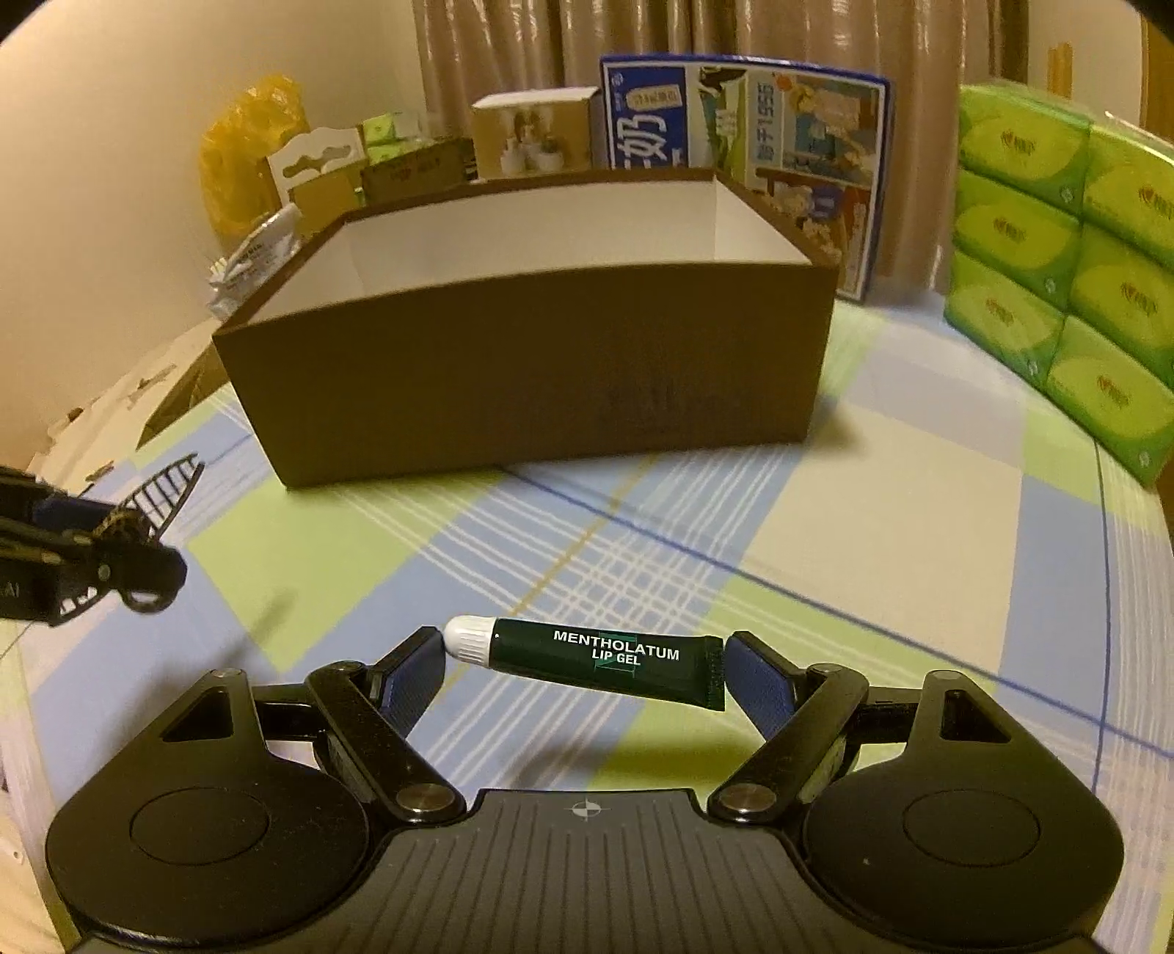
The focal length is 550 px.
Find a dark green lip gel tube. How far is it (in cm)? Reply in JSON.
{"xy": [608, 657], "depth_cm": 13.2}
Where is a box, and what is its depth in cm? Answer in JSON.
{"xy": [543, 374], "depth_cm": 27.9}
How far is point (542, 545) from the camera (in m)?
0.282
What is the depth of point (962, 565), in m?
0.243
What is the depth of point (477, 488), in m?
0.316
